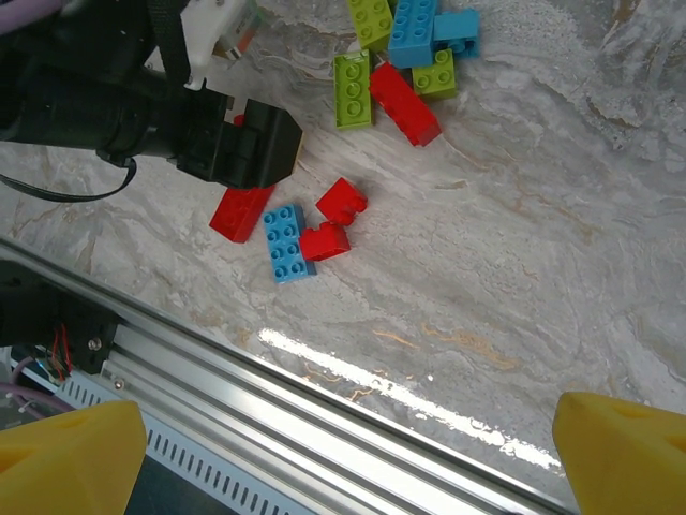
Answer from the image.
Q: Give me the range from the camera to the blue brick near (284,241).
A: Looks like 14.2 in.
Q: Of the spot at pixel (582,75) and the spot at pixel (157,326), which lies nearer to the camera?
A: It's the spot at pixel (582,75).
Q: The spot at pixel (441,476) vs the spot at pixel (94,192): is the first one farther from the camera?
A: no
Q: What's the distance from my viewpoint to the spot at pixel (507,102)?
A: About 12.6 in.
Q: Report the point-to-point distance between the blue brick near (284,241) and the spot at pixel (157,326).
A: 7.1 in
Q: Find the depth of the spot at pixel (331,357).
A: Estimated at 14.2 in.
Q: For this image, determine the depth of the spot at pixel (436,299).
A: The spot at pixel (436,299) sits about 13.1 in away.
Q: Checking: how far is the spot at pixel (94,192) from the spot at pixel (441,476)?
A: Straight line: 17.8 in.
